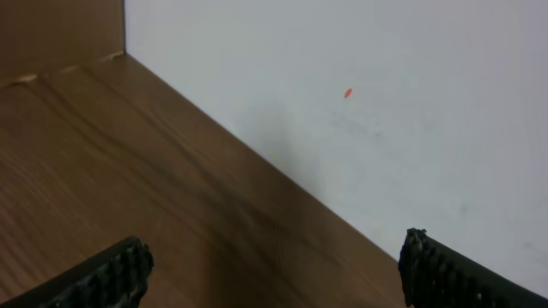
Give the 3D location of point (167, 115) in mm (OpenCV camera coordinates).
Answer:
(-159, -58, 416)

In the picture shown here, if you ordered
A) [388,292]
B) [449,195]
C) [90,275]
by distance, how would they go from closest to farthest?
1. [90,275]
2. [449,195]
3. [388,292]

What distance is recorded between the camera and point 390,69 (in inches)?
11.18

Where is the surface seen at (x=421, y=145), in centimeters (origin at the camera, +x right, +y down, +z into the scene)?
(16.0, -0.9, 30.0)

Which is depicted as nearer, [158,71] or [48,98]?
[48,98]

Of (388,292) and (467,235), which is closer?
(467,235)

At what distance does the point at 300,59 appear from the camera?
0.33m

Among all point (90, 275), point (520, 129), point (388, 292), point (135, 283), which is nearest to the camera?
point (90, 275)

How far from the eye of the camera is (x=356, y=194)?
1.232 feet

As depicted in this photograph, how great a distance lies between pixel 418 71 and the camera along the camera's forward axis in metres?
0.27

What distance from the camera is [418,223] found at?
1.140 ft

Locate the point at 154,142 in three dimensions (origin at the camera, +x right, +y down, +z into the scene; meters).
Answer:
(-0.162, -0.015, 0.378)

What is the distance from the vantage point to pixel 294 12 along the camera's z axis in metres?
0.30

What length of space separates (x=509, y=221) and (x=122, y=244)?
1.168ft

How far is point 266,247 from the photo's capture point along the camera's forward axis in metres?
0.34

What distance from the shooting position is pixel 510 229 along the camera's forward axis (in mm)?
287

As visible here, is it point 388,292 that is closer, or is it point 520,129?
point 520,129

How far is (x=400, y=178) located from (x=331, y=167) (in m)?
0.09

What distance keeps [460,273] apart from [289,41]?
0.30 meters

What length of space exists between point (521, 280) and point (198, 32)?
0.50m

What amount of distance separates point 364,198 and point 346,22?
0.715ft

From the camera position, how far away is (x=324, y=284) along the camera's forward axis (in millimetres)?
331

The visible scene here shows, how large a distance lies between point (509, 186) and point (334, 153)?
0.601 feet
